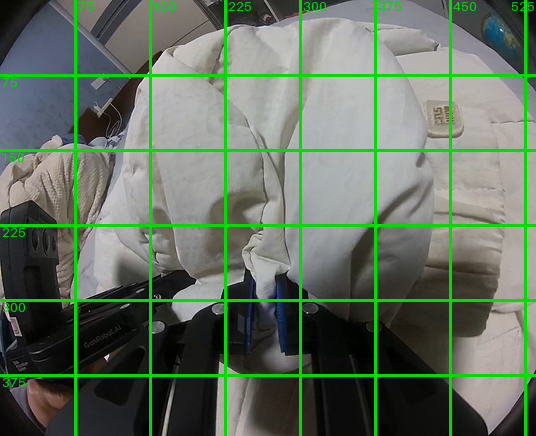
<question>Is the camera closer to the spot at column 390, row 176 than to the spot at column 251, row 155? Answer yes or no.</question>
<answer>Yes</answer>
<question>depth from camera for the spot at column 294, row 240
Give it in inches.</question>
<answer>3.9 in</answer>
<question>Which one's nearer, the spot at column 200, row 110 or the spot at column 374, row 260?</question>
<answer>The spot at column 374, row 260</answer>
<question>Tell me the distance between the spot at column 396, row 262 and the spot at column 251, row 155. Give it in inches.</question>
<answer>3.5 in</answer>
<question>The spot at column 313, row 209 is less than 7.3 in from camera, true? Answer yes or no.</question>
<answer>Yes</answer>
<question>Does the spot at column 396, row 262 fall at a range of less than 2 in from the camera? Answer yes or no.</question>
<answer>No</answer>
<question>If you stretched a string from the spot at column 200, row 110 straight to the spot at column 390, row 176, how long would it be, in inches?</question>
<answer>4.1 in</answer>
